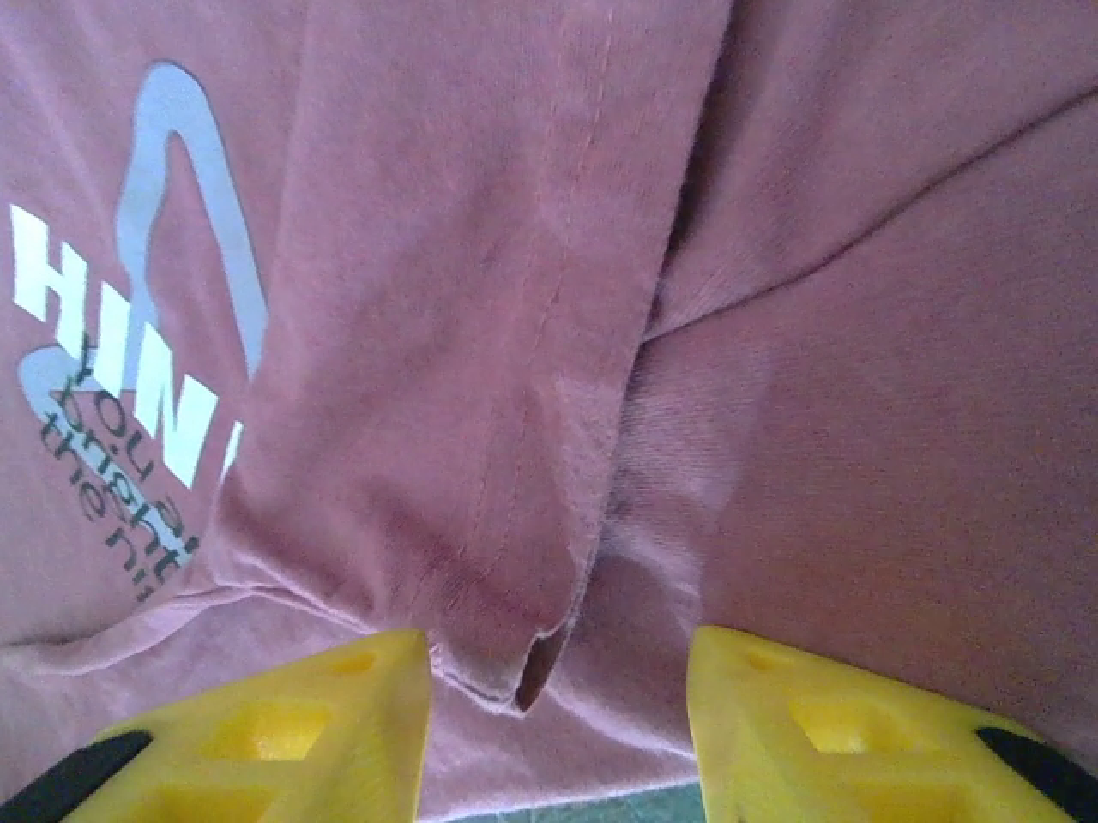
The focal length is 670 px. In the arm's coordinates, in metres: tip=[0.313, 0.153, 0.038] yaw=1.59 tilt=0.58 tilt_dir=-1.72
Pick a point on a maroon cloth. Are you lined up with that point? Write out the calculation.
Maroon cloth: at (683, 312)
Going straight down, the gripper lands at: (602, 610)
Offset right in the image ≈ 0.008 m
Offset up in the image ≈ 0.047 m
Image right, in the arm's axes = (cos(yaw), sin(yaw)) = (cos(1.59), sin(1.59)) = (-0.019, 1.000)
Image up, in the arm's axes = (-sin(yaw), cos(yaw)) = (-1.000, -0.019)
Move = offset right × image right + offset up × image up = 0.008 × (-0.019, 1.000) + 0.047 × (-1.000, -0.019) = (-0.047, 0.007) m
Goal = tip + move = (0.313, 0.153) + (-0.047, 0.007) = (0.266, 0.160) m
Distance to move = √((-0.047)² + 0.007²) = 0.048 m
Lined up (within 0.02 m)? 0.048 ≥ 0.02, so no
